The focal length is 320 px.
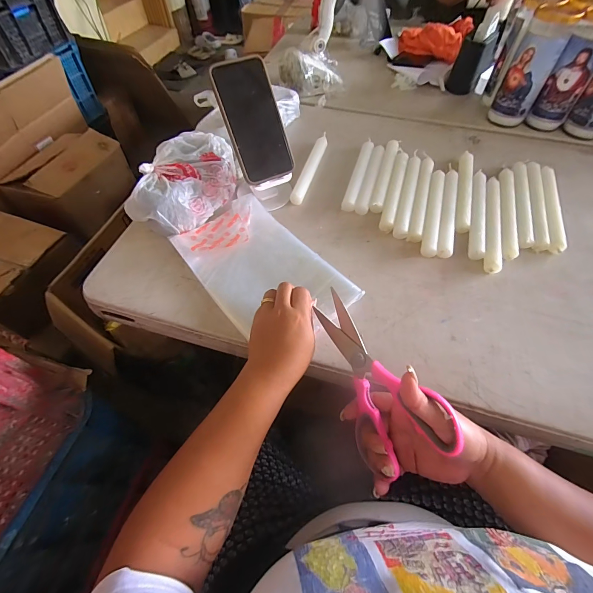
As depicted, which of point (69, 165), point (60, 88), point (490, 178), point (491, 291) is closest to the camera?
point (491, 291)

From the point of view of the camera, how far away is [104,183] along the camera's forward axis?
1371mm

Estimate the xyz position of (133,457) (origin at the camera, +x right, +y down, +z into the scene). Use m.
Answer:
(-0.349, 0.344, 0.686)

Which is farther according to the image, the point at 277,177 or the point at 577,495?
the point at 277,177

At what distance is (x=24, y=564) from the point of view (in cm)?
46.6

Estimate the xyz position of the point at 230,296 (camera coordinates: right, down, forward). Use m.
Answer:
(-0.091, 0.000, 0.440)

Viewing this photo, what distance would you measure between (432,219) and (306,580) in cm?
46.7

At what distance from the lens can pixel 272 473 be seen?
0.491 m

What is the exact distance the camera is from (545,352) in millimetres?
398

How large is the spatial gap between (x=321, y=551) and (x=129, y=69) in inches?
90.61

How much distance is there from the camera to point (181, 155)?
0.511 m

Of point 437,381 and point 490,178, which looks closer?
point 437,381

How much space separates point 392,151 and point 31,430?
0.731m

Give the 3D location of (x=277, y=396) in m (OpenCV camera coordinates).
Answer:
(-0.020, 0.103, 0.331)

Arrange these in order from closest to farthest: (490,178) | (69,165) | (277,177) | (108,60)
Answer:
(277,177) < (490,178) < (69,165) < (108,60)

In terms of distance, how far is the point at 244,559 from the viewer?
0.400m

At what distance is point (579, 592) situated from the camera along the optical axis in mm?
192

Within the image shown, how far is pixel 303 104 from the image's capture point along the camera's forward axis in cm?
75.4

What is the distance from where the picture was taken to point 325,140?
0.632 meters

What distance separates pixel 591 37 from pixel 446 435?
0.742 m

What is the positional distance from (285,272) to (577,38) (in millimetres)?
671

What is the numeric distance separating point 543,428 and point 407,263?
0.253m

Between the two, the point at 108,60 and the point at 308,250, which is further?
the point at 108,60
